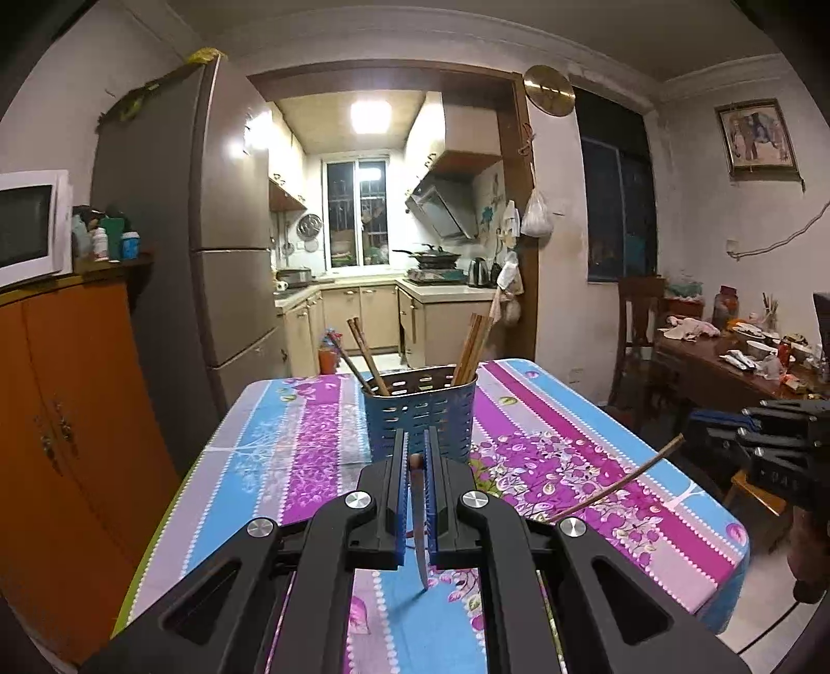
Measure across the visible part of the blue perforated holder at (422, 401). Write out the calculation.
Real size ≈ 14.0 cm
Edges: (365, 413), (472, 413)
Apparent size = 472 − 365 = 107 px
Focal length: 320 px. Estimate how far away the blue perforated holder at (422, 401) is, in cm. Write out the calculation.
Depth = focal length × real size ÷ apparent size = 320 × 14.0 ÷ 107 = 41.9 cm
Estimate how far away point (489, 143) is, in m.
1.594
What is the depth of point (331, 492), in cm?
40.2
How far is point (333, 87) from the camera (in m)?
1.296
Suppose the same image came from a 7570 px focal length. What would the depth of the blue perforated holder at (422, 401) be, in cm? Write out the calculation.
Depth = focal length × real size ÷ apparent size = 7570 × 14.0 ÷ 107 = 990.5 cm
